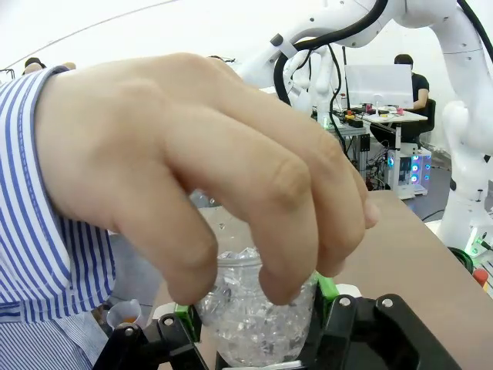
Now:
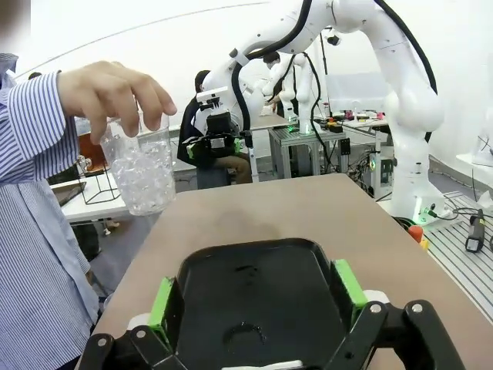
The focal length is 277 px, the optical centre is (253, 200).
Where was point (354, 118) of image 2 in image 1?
[375, 112]
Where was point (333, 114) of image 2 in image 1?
[351, 106]
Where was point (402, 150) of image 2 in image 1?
[462, 173]
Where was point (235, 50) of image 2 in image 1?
[279, 36]
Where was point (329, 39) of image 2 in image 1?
hidden
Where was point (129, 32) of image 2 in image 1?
[133, 15]
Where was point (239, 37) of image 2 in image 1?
[250, 21]
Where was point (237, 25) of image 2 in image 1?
[248, 9]
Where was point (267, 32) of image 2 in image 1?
[322, 16]
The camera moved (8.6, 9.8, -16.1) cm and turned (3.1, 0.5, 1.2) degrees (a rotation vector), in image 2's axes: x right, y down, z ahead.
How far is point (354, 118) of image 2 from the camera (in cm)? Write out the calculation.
Same point in image 1: (375, 112)
Lens distortion: too large to triangulate
Depth ~ 250.7 cm
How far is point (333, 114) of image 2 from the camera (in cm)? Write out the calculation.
Same point in image 1: (351, 106)
Lens distortion: too large to triangulate
Depth ~ 268.7 cm
